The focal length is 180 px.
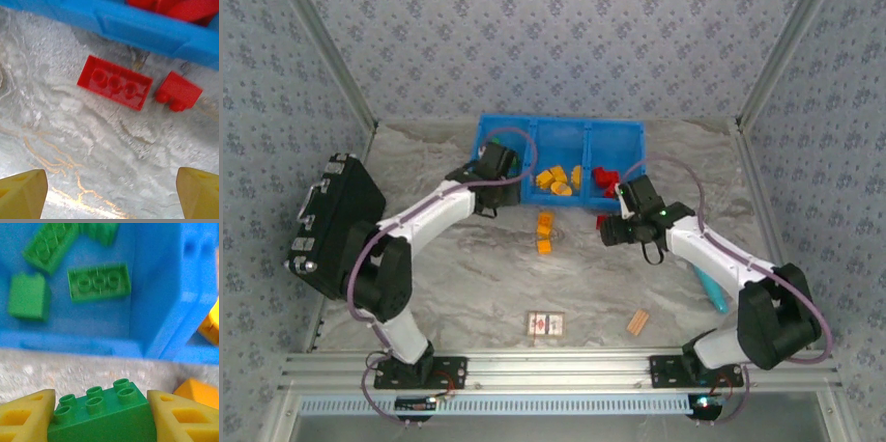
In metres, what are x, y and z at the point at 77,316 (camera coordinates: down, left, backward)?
(-0.018, 0.037, -0.201)

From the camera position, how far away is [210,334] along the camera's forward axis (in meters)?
0.207

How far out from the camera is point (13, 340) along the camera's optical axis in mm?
140

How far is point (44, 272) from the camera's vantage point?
0.630 feet

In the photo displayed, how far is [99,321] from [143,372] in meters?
0.076

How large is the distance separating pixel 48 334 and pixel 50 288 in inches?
2.81

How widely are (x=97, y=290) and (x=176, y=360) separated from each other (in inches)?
4.07

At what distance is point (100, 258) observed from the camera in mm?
213

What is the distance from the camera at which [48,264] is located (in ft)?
0.610

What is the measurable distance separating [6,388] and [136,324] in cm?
15.3

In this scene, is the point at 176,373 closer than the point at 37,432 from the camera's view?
No

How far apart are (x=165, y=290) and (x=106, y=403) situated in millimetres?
80

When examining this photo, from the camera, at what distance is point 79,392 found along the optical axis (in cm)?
19.4

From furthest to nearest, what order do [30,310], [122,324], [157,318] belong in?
[122,324] > [30,310] > [157,318]

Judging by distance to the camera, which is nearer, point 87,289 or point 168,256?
point 168,256

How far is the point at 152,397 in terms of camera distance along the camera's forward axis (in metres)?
0.081

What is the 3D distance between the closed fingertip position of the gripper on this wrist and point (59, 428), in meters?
0.025

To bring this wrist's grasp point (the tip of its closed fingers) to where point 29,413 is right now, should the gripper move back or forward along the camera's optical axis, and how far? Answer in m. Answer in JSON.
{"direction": "back", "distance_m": 0.027}

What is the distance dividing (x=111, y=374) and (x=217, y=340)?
0.125 meters

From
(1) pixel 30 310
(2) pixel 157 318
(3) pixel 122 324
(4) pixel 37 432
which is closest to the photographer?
(4) pixel 37 432

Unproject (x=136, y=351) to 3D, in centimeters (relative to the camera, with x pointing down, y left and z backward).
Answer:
(1.6, -2.2, -15.0)

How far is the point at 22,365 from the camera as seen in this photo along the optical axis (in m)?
0.190

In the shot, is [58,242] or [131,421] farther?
[58,242]

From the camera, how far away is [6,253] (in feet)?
0.522

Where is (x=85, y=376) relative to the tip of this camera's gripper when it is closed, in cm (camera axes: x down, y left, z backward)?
(1.4, 2.2, -10.4)

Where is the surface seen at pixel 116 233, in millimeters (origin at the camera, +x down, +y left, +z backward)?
(-119, -8, -215)

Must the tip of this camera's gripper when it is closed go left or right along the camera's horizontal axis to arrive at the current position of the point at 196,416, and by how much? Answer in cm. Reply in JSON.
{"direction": "right", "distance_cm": 3.8}
